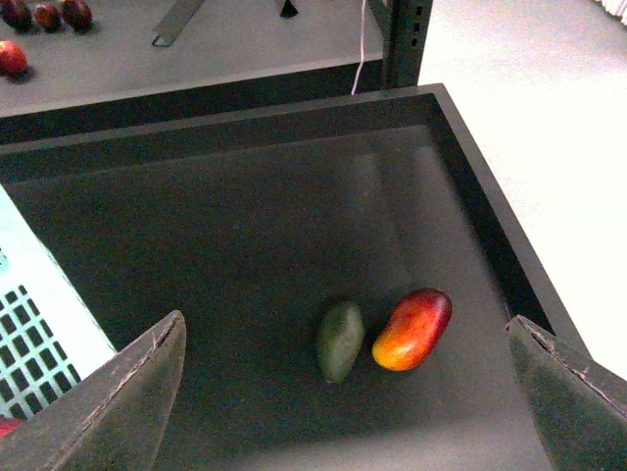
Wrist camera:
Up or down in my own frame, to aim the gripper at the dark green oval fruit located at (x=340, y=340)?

Down.

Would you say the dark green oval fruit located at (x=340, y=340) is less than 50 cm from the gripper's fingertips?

Yes.

